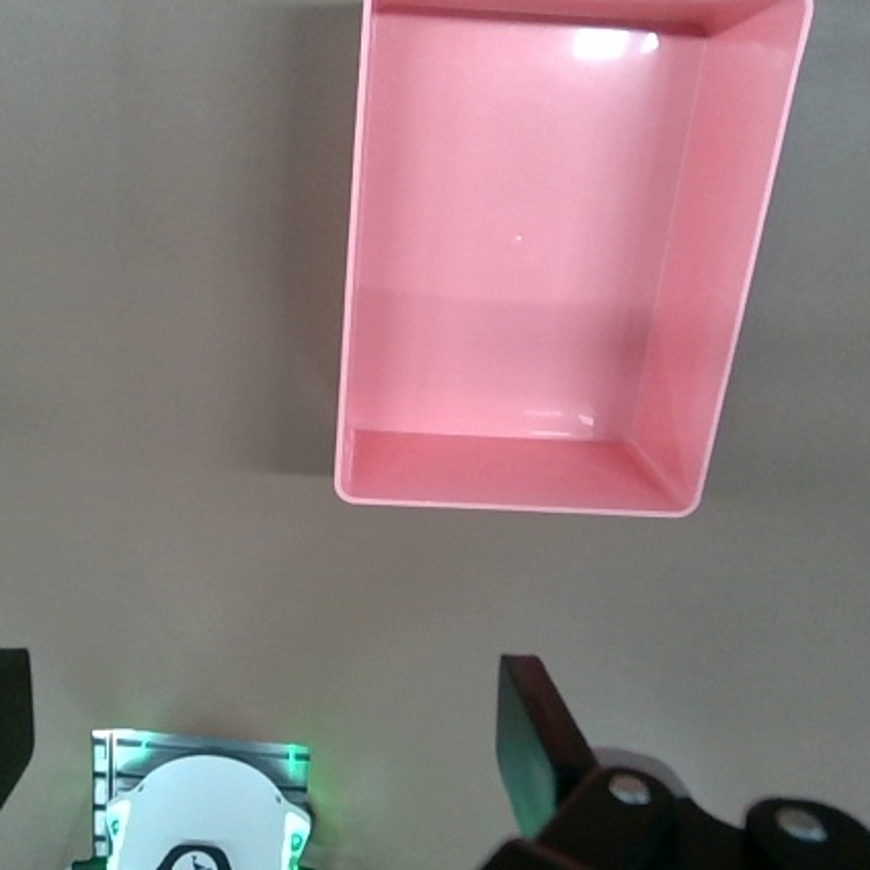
How far apart sideways are the gripper tips and the pink bin at pixel (725, 255), and in what direction?
[A] right by 25.9 centimetres
[B] left by 25.9 centimetres
[A]
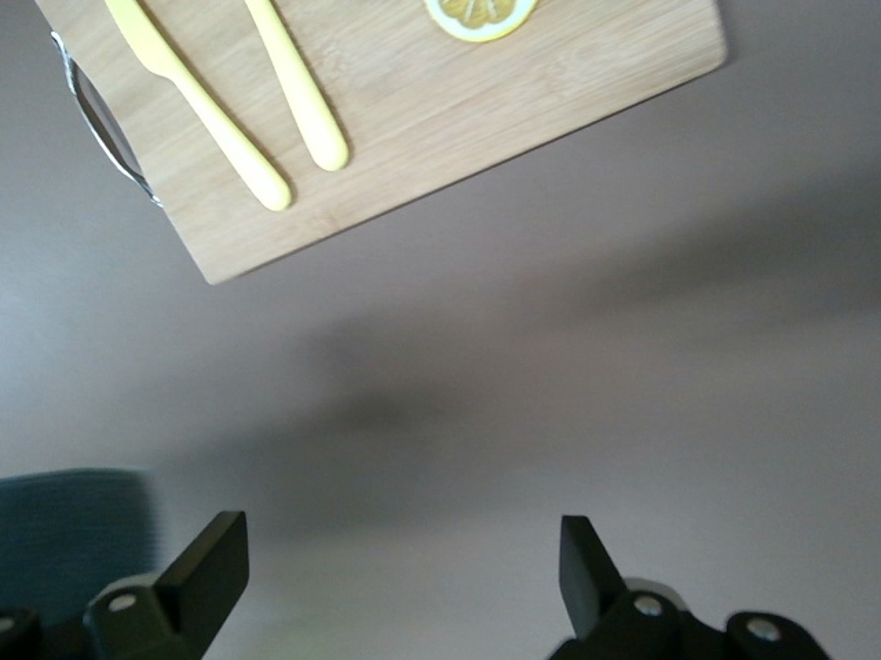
How far apart sideways are the gripper tips and the cloth at pixel (69, 536), and in what direction?
[A] right by 16.3 centimetres
[B] left by 16.3 centimetres
[B]
